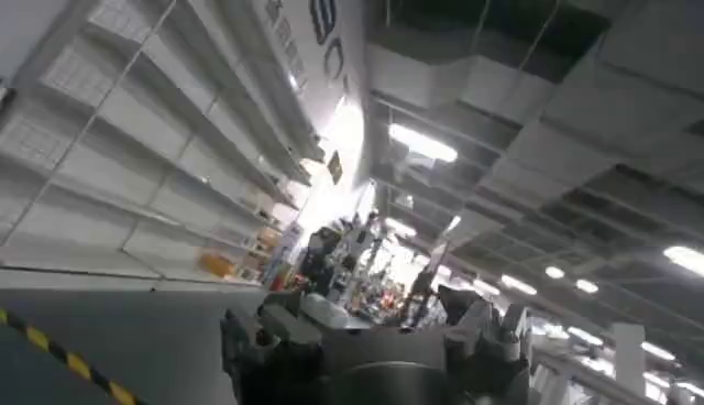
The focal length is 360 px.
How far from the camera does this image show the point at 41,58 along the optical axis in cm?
153.6

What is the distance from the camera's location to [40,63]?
1.531 metres

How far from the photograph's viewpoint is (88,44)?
1667mm
